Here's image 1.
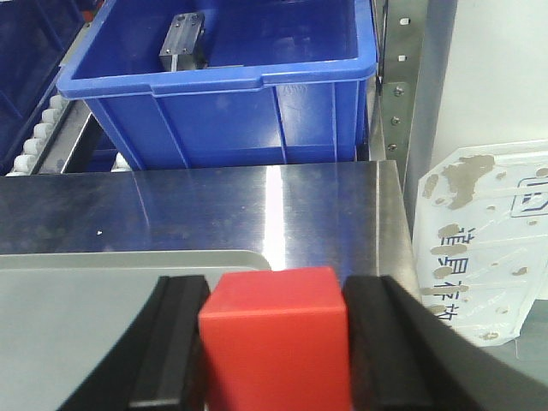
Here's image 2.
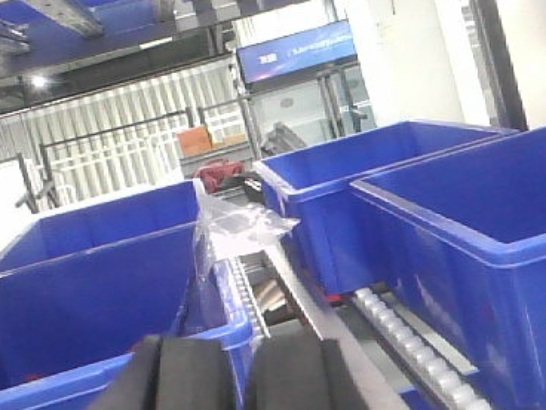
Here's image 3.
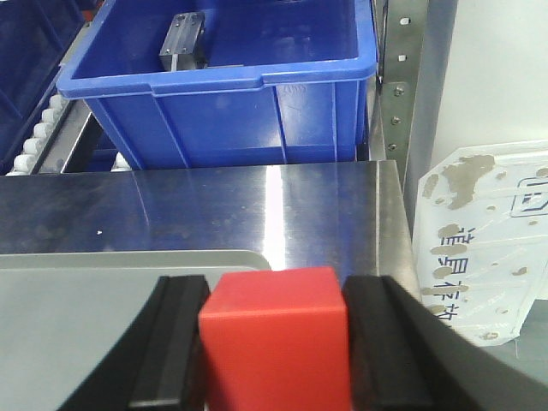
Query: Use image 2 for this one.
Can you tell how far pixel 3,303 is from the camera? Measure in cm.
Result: 122.2 cm, roughly.
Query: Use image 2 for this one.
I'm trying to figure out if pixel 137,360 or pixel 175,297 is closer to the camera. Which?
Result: I'd say pixel 137,360.
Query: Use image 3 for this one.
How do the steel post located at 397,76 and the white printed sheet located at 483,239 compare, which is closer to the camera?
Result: The steel post is closer to the camera.
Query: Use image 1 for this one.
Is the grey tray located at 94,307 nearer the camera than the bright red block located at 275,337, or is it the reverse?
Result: The bright red block is closest.
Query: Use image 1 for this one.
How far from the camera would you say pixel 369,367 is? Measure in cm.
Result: Close to 7.8 cm.
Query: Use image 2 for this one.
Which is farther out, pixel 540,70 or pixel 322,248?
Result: I'd go with pixel 540,70.
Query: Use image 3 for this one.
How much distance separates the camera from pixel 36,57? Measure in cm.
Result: Maybe 77.3 cm.
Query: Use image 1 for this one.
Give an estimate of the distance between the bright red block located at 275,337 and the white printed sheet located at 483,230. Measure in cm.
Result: Roughly 91.2 cm.
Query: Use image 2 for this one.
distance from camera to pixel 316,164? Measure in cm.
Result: It's roughly 146.0 cm from the lens.
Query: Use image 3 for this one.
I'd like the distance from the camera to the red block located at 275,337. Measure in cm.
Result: Close to 9.8 cm.
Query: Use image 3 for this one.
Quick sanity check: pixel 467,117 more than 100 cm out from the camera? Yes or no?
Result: no
